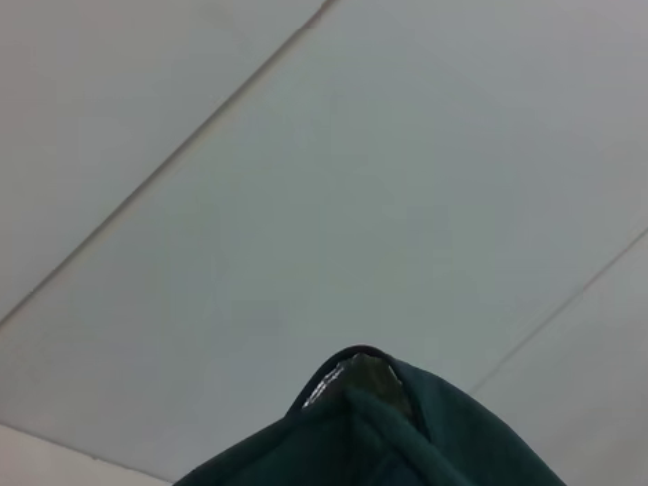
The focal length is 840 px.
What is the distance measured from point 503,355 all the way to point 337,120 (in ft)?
1.027

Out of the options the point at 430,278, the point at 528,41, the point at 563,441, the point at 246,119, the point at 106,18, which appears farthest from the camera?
the point at 563,441

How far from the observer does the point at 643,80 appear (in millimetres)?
530

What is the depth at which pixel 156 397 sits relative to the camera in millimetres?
475

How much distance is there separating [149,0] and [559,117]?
0.275m

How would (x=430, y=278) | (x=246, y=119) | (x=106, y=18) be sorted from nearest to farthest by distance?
1. (x=106, y=18)
2. (x=246, y=119)
3. (x=430, y=278)

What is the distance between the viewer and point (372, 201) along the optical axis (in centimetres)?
46.9

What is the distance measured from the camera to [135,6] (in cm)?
32.9

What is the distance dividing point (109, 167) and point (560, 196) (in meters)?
0.317

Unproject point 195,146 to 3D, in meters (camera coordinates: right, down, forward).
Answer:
(-0.059, -0.044, 0.384)

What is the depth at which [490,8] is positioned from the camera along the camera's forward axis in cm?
42.7

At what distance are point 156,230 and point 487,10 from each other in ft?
0.647

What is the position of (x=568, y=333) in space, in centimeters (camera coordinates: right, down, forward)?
(20.1, 7.5, 69.2)

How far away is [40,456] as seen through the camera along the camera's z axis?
429 mm

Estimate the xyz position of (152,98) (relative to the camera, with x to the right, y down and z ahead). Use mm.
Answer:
(-73, -61, 358)

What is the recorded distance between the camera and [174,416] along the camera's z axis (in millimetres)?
493

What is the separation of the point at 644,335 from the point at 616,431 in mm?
165

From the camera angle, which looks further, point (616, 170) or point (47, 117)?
point (616, 170)

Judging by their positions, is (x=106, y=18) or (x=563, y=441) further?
(x=563, y=441)

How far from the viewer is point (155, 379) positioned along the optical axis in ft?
1.526

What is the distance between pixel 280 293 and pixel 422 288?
0.372ft

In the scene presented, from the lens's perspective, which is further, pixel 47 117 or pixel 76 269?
pixel 76 269

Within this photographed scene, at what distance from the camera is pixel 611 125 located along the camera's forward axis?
1.782 ft
